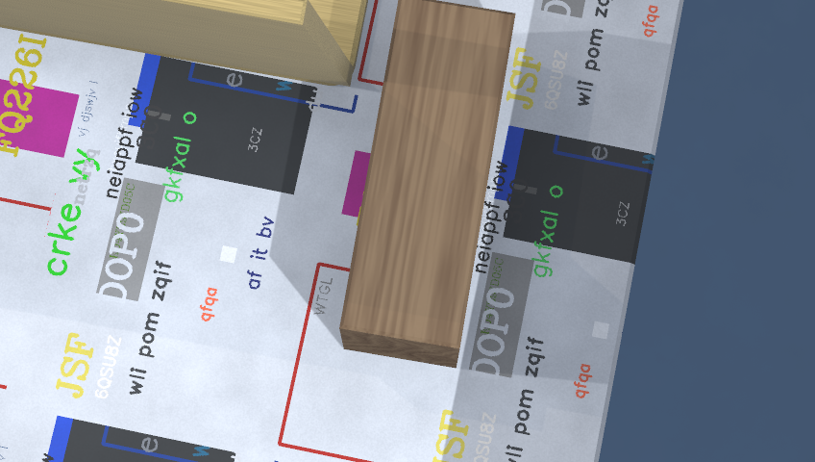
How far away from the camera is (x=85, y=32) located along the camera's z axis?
76.1 cm

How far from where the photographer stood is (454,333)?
2.385 ft

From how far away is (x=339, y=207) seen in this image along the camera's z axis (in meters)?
0.80

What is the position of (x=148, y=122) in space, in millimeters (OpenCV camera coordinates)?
(-108, -45, 803)

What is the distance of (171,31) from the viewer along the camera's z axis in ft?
2.24

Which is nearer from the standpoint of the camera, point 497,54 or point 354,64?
point 497,54

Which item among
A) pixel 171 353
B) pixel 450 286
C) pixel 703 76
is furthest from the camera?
pixel 703 76

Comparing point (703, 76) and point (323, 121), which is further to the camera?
point (703, 76)

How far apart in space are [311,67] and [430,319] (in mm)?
106

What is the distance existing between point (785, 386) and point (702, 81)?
0.819ft

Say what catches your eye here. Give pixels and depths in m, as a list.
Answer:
- block (427, 182): 0.739 m

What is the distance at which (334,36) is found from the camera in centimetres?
79.8

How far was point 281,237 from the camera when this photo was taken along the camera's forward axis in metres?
0.79

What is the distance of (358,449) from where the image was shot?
0.78m

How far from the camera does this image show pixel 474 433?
2.549ft

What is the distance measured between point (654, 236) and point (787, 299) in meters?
0.11

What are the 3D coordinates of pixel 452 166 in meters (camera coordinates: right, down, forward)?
(0.017, -0.025, 0.740)

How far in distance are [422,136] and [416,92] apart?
17mm
